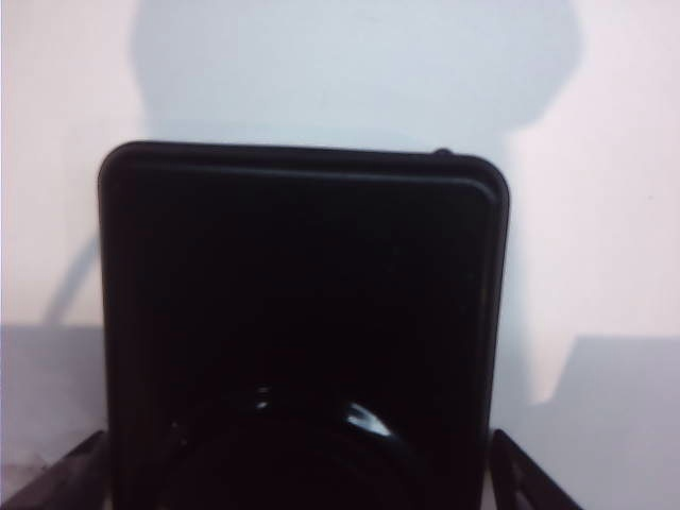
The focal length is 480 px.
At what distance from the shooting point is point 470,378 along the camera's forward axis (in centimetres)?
8.2

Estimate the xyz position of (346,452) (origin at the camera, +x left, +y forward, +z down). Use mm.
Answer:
(0, 81, 33)

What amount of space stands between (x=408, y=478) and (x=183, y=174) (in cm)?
6.3

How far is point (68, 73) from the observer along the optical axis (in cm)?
9.1

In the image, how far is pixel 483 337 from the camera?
0.267ft

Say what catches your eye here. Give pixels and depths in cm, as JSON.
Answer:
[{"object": "power bank", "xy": [304, 319], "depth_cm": 8.1}]

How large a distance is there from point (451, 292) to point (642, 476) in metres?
0.066

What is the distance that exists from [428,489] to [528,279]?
0.142ft

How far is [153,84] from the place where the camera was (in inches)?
3.58

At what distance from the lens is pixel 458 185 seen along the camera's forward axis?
77 millimetres

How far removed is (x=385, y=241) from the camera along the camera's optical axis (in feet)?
0.258

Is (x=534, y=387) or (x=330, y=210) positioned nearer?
(x=330, y=210)

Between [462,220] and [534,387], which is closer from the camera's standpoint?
[462,220]

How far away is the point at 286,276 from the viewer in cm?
8.0

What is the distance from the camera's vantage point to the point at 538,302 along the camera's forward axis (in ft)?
0.317

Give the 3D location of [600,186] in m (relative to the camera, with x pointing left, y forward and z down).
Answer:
(-0.048, 0.092, -0.013)

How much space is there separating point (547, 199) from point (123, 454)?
0.300ft
